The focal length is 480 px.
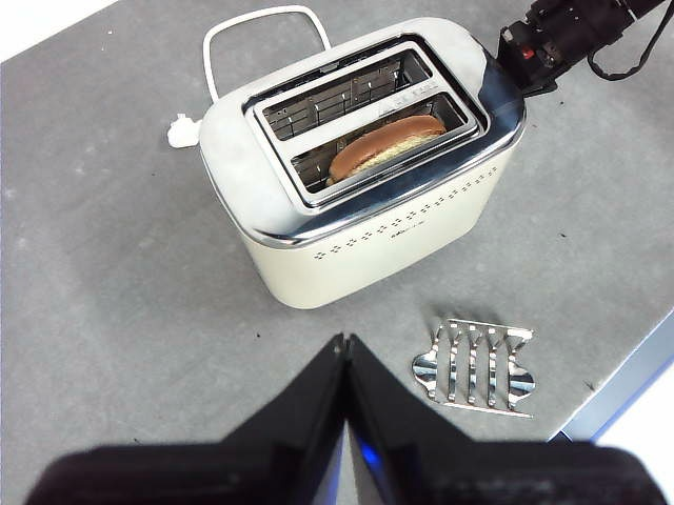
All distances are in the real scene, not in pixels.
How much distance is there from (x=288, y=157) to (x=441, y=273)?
23.8 cm

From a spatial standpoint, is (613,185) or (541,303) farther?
(613,185)

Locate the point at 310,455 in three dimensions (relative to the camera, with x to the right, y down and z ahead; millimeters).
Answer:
(-6, 33, 77)

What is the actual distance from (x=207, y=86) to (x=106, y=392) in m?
0.39

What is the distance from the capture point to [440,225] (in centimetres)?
44.3

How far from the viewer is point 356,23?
670 millimetres

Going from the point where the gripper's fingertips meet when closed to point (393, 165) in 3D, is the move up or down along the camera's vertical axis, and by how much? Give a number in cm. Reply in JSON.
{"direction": "up", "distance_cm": 9.2}

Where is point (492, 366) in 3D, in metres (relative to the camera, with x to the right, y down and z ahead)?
(0.147, 0.114, 0.480)

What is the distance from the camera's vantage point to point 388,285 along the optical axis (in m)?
0.52

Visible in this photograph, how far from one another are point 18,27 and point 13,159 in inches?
7.53

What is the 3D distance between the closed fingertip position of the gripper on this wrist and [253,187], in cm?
23.9

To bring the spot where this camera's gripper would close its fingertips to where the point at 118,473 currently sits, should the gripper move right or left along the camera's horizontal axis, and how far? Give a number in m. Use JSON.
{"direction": "left", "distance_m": 0.025}

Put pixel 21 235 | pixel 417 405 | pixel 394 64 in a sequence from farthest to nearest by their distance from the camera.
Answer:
pixel 21 235 > pixel 394 64 > pixel 417 405

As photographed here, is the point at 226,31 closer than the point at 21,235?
No

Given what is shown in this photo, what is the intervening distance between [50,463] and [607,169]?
67.0cm

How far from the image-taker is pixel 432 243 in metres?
0.48

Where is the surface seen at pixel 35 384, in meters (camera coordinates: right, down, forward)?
(-0.308, 0.131, 0.477)

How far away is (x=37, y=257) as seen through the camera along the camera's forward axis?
21.01 inches

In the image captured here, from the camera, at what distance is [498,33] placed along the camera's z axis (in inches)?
26.28

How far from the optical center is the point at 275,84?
0.39 m

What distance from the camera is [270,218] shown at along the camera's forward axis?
341 mm

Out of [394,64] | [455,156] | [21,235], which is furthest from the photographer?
[21,235]

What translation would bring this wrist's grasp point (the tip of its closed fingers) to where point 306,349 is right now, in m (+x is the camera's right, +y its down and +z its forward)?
(-0.039, 0.072, 0.356)

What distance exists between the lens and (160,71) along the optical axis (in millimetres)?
640

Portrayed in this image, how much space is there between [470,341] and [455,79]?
0.839ft

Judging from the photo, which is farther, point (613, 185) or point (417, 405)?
point (613, 185)

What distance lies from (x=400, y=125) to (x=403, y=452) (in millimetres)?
337
